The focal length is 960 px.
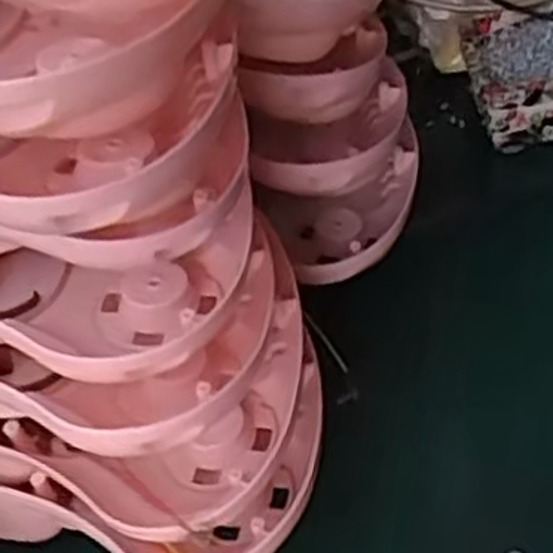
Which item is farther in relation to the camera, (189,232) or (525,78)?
(525,78)

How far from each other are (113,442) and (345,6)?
0.24 m

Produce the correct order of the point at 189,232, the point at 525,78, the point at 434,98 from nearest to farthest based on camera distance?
the point at 189,232 → the point at 525,78 → the point at 434,98

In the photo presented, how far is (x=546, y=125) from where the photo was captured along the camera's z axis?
0.62 m

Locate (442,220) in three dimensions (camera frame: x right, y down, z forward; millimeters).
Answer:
(103, -35, 587)

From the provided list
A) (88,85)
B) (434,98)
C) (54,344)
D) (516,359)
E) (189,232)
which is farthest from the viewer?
(434,98)

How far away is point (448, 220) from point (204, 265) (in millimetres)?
209

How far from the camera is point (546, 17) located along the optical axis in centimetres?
64.1

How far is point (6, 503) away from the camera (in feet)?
1.47

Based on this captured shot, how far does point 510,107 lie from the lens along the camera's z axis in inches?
23.92

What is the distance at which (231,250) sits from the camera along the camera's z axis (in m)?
0.43

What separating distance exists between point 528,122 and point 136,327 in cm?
33.2

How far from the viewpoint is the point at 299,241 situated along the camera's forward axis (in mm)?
584

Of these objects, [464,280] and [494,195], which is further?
[494,195]

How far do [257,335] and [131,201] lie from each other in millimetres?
135

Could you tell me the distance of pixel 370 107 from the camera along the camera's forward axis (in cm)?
59.3

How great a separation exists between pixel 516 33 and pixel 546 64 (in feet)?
0.18

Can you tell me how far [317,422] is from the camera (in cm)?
45.7

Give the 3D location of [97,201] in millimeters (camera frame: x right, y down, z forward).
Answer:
(-56, -24, 302)

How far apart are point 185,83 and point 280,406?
15.3cm

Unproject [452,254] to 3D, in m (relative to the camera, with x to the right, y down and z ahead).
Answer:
(0.105, -0.013, 0.564)

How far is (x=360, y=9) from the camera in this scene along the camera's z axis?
1.617 ft

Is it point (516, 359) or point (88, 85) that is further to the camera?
point (516, 359)
